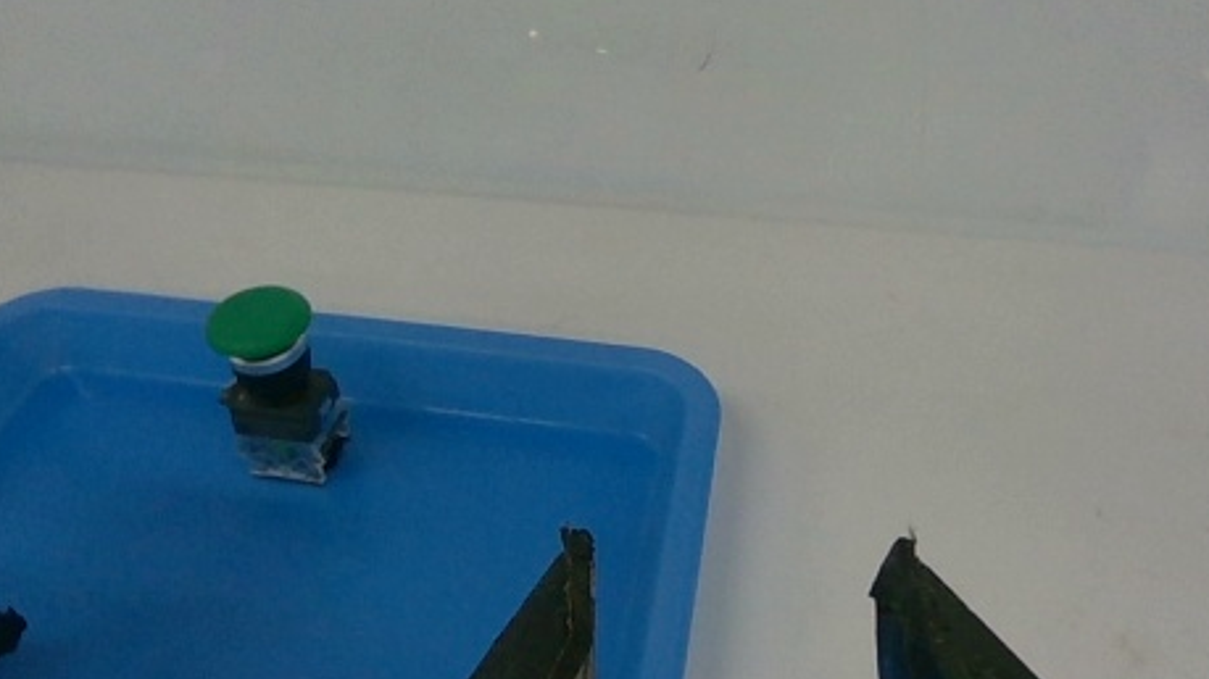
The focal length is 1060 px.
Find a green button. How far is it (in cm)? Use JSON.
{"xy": [262, 322], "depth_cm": 37.7}
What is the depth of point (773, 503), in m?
0.411
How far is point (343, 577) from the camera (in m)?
0.383
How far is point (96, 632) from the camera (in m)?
0.367
